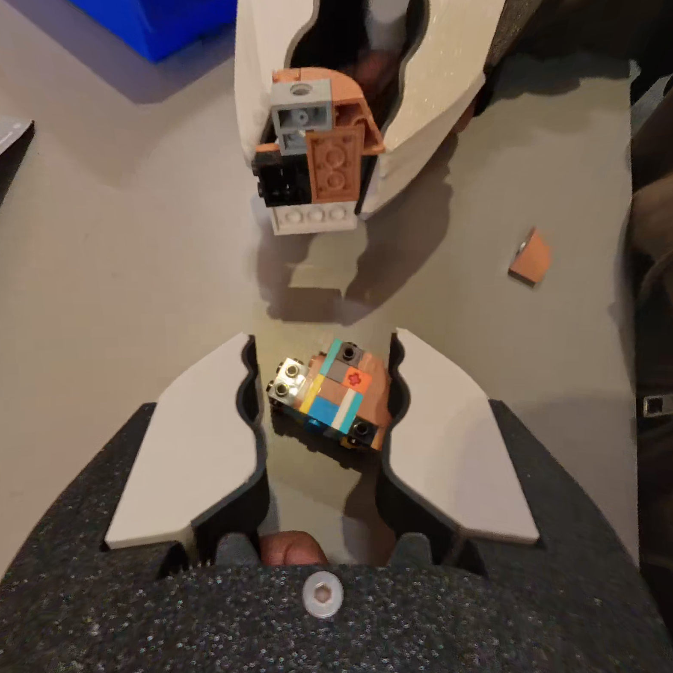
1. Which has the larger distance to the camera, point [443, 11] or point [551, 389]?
Point [551, 389].
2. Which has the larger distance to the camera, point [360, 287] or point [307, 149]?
Point [360, 287].
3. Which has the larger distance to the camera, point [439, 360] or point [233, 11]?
Point [233, 11].
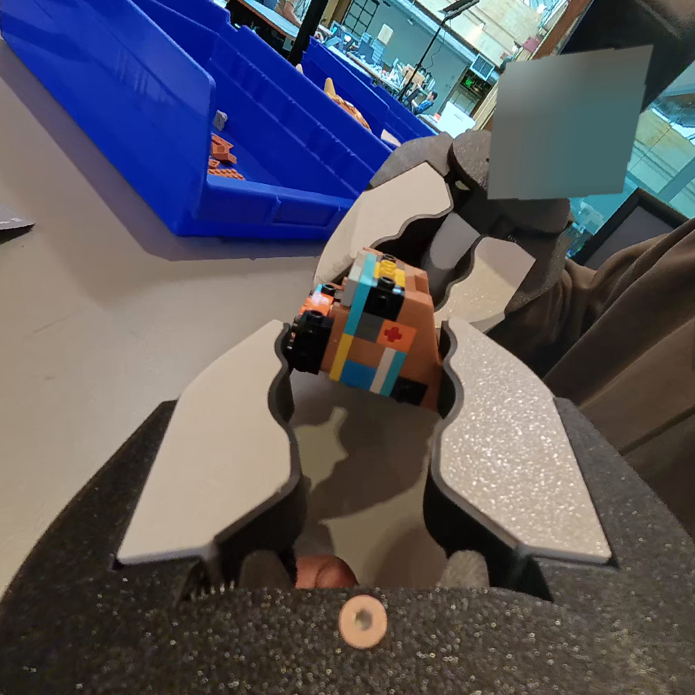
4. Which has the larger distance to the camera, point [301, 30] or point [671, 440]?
Point [301, 30].
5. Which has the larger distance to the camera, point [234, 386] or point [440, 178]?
Point [440, 178].
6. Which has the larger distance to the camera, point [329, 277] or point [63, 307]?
Point [63, 307].
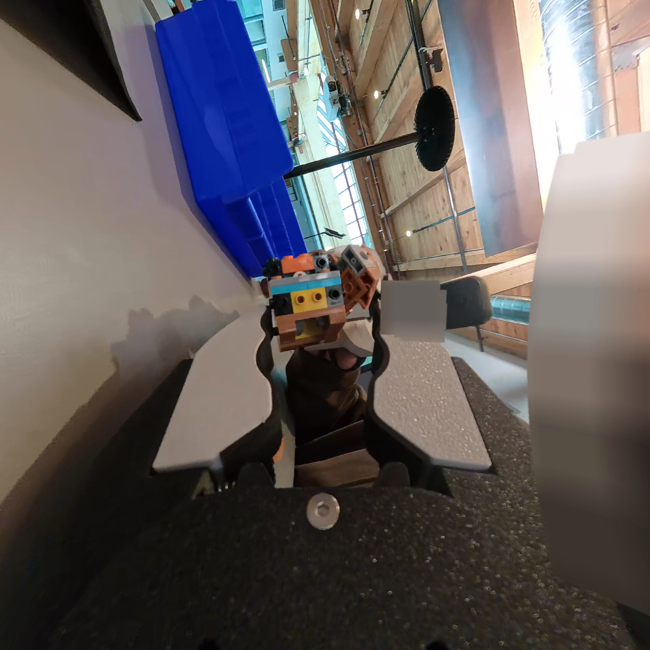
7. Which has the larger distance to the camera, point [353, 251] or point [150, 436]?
Point [353, 251].
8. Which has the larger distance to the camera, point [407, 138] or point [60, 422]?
Point [407, 138].
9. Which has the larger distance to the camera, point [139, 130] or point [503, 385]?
Point [503, 385].
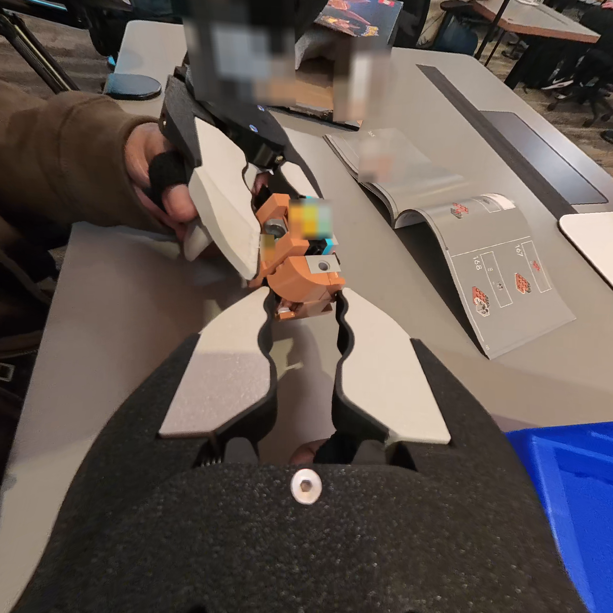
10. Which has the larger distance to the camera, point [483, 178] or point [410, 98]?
Point [410, 98].
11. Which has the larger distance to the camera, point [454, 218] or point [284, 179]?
Point [454, 218].
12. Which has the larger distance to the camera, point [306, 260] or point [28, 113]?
Point [28, 113].
